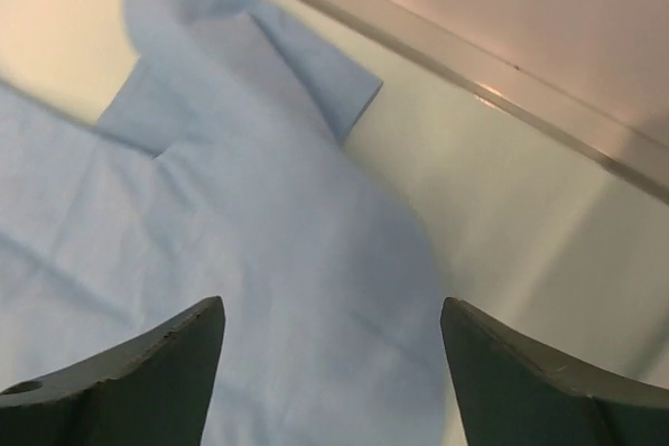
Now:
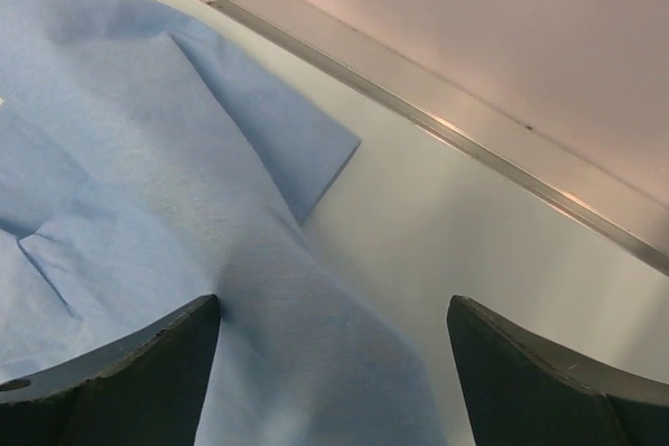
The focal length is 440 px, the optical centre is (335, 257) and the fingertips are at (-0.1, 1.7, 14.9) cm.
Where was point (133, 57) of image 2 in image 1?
[226, 29]
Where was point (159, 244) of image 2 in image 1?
[245, 155]
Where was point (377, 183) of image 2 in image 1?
[395, 113]
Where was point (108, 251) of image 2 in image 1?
[210, 164]
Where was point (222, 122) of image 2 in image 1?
[284, 72]
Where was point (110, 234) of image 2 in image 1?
[212, 152]
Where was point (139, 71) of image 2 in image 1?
[230, 38]
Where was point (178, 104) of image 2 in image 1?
[255, 61]
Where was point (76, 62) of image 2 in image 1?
[193, 32]
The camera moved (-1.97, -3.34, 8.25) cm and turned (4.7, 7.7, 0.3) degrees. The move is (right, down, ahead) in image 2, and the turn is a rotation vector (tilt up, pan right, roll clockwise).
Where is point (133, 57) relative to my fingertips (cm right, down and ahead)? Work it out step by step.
Match in image 1: (226, 29)
Lens distortion: small
With the camera's turn undone = (226, 29) rotated by (-4.7, -7.7, -0.3) degrees = (165, 65)
Parallax in x = 165 - 133 = 32 px
Pixels from centre = 165 - 335 = -170 px
Depth = (focal length * move right - pixels from centre * move ahead) / parallax = (440 * (-1.97) - (-170) * 8.25) / 32 = (-866.8 - (-1402.5)) / 32 = 535.7 / 32 = 16.7 cm
Right of the camera: about -7.8 cm
Down from the camera: about -7.7 cm
Offset = (right, down, depth) - fingertips = (-7.8, -7.7, 16.7) - (-0.1, 1.7, 14.9) = (-7.7, -9.4, 1.8) cm
Would closing now pinch that exact spot? no
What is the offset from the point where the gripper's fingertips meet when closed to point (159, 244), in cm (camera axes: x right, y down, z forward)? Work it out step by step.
Match in image 1: (245, 155)
Lens distortion: small
With the camera's turn undone = (245, 155) rotated by (-4.7, -7.7, -0.3) degrees = (183, 190)
Parallax in y = 190 - 244 = -54 px
Pixels from centre = 190 - 257 = -67 px
Depth = (focal length * move down - pixels from centre * move ahead) / parallax = (440 * (-3.34) - (-67) * 8.25) / (-54) = (-1469.6 - (-552.75)) / (-54) = -916.85 / (-54) = 17.0 cm
Right of the camera = (x - centre x) * depth / focal length = (159 - 335) * 17.0 / 440 = -6.8 cm
Down from the camera = (y - centre y) * depth / focal length = (244 - 257) * 17.0 / 440 = -0.5 cm
Offset = (right, down, depth) - fingertips = (-6.8, -0.5, 17.0) - (-0.1, 1.7, 14.9) = (-6.7, -2.2, 2.1) cm
Would closing now pinch that exact spot? no
